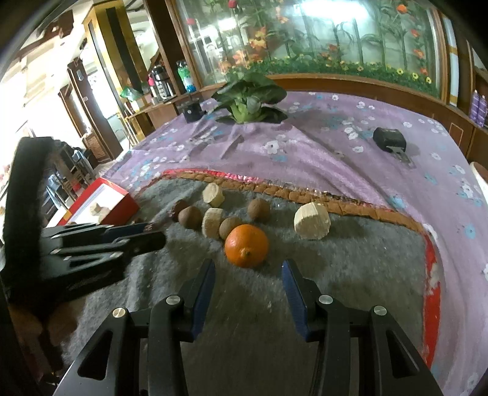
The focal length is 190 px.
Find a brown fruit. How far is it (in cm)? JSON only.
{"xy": [190, 217], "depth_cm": 18.3}
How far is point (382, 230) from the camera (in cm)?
13.5
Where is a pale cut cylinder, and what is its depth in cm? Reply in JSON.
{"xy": [312, 220], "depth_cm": 14.1}
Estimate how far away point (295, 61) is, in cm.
86.9
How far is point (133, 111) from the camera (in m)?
1.540
